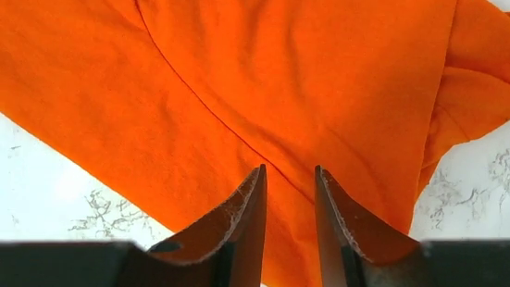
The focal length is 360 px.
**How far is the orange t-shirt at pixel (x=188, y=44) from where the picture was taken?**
19.7 cm

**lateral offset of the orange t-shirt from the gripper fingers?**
Left by 5.5 cm

